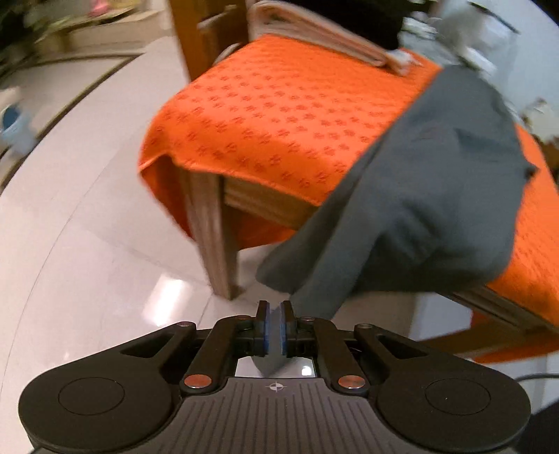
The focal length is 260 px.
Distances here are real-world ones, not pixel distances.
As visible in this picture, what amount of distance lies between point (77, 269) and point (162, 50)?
1871 mm

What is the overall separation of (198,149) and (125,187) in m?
1.008

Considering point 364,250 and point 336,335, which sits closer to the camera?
point 336,335

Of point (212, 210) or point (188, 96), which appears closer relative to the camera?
point (188, 96)

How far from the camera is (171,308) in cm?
84.8

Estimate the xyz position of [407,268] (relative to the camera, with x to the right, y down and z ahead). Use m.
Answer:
(0.120, 0.023, 0.215)

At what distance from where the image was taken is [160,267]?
2.966 feet

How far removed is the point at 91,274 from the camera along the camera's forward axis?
2.808ft

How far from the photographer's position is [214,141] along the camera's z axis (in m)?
0.228

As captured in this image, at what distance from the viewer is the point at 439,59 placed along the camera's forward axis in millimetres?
532

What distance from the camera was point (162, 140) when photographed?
239 mm

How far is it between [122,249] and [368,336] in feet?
3.439

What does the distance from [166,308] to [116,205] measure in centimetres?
52.0

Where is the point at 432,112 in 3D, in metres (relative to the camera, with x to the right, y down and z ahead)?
(0.226, -0.186, 0.292)

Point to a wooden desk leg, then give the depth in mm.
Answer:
[217, 244], 418 mm

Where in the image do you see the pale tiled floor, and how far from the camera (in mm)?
(87,244), 902 mm

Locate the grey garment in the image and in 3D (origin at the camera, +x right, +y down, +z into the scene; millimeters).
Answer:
(419, 195), at (131, -43, 210)

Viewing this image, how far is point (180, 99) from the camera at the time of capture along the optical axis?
9.46 inches

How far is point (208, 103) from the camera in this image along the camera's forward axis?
0.790ft

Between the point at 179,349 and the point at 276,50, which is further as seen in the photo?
the point at 276,50
